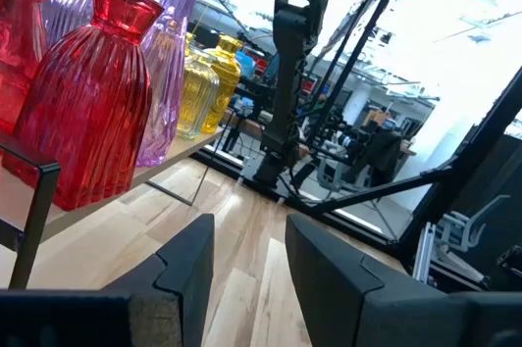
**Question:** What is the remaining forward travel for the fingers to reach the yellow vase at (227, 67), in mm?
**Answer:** About 318mm, forward only.

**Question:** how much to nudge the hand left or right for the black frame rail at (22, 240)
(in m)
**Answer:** Maybe 0.098m to the left.

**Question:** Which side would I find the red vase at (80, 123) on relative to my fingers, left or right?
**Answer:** Left, I think.

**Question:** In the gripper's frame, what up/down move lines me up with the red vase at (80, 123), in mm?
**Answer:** The up/down offset of the red vase at (80, 123) from the tool axis, in the gripper's frame, is 25mm up.

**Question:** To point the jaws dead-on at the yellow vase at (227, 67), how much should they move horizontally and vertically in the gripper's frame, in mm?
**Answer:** It's 10mm to the left and 45mm up in the gripper's frame.

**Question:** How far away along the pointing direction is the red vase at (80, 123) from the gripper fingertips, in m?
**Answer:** Looks like 0.059m.

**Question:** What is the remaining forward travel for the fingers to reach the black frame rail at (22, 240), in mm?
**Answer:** Looks like 21mm.

